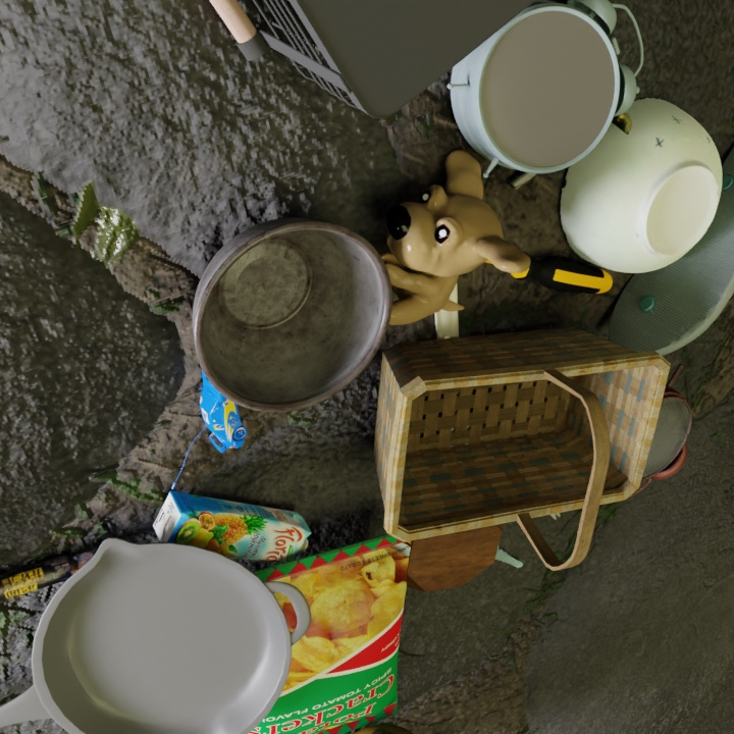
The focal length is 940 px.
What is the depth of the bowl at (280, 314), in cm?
66.7
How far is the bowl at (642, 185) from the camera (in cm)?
80.7
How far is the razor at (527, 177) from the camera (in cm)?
75.8
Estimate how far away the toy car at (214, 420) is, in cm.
69.9
